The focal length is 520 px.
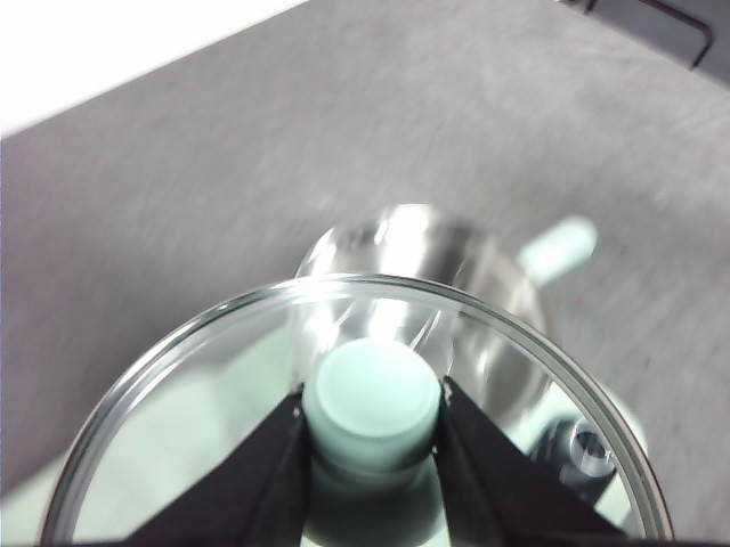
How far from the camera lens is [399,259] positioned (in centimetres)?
35.0

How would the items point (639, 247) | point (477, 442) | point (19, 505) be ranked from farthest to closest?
1. point (639, 247)
2. point (19, 505)
3. point (477, 442)

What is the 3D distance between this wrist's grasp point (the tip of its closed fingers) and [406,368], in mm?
28

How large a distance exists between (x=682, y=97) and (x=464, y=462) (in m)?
0.759

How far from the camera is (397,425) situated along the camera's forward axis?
0.096 m

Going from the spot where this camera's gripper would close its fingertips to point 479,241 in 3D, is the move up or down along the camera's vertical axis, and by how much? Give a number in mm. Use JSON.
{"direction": "up", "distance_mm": 49}

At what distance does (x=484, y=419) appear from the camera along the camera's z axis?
0.098 meters

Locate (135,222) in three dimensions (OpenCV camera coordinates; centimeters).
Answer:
(-22.1, -4.8, 48.1)

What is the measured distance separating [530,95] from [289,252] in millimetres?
383

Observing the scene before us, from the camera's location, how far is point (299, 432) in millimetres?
96

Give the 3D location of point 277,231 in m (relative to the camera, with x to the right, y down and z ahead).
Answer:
(-0.091, -0.040, 0.492)

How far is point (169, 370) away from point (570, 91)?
2.122 feet

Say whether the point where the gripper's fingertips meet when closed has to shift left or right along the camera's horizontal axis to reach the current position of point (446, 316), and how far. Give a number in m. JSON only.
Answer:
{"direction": "right", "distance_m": 0.026}

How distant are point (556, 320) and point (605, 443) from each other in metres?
0.331

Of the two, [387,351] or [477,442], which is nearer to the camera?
[477,442]

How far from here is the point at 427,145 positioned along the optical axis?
58.3 centimetres

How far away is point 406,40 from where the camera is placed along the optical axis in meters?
0.690

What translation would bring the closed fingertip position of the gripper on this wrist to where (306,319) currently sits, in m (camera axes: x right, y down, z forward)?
(-0.024, -0.011, 0.051)

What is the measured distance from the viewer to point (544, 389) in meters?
0.179

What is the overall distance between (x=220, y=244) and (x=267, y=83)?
23.9cm

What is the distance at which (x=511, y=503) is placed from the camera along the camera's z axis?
0.073 m

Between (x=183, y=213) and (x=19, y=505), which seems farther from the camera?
(x=183, y=213)

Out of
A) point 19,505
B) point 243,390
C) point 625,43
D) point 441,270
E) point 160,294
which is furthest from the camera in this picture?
point 625,43

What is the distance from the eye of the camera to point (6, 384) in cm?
38.7

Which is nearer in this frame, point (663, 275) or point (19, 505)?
point (19, 505)

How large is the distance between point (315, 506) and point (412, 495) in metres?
0.020

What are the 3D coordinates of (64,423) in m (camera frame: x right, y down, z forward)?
(-0.223, 0.108, 0.375)
